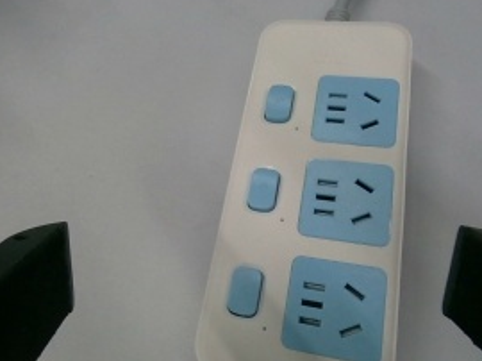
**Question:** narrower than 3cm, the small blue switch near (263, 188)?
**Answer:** yes

